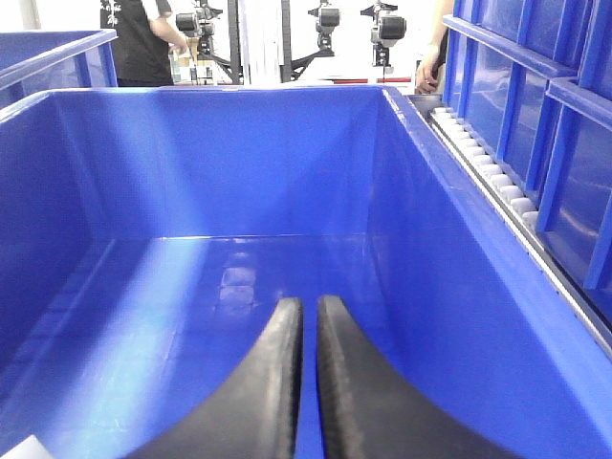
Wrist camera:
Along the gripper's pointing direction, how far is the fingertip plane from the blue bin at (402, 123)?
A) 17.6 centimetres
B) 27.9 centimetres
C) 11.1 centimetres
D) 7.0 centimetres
B

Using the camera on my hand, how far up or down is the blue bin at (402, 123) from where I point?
up 0.2 centimetres

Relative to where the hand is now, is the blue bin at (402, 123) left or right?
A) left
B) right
B

